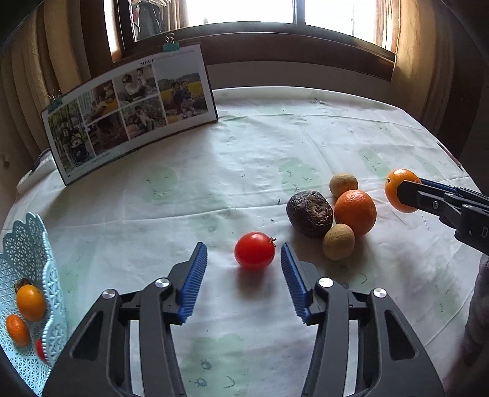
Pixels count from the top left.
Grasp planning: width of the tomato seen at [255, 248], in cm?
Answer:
2.7 centimeters
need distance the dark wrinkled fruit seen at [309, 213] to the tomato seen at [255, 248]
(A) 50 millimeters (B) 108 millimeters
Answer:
(A) 50 millimeters
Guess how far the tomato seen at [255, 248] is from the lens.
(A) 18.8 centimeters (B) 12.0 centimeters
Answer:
(B) 12.0 centimeters
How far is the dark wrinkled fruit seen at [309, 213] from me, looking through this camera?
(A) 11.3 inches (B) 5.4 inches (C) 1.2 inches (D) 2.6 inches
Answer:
(B) 5.4 inches
